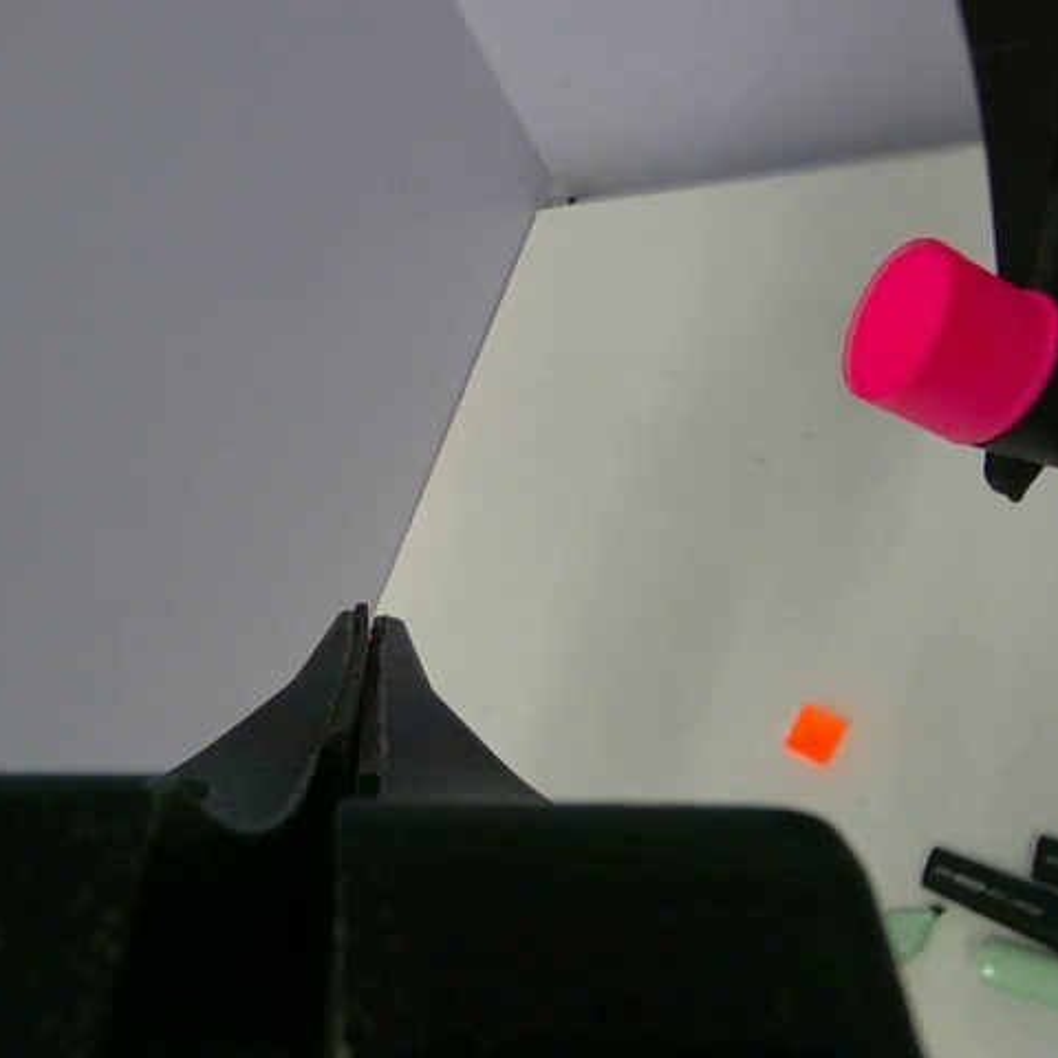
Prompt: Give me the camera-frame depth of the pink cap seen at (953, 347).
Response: 13.2 centimeters.

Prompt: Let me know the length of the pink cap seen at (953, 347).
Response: 3.5 centimeters.

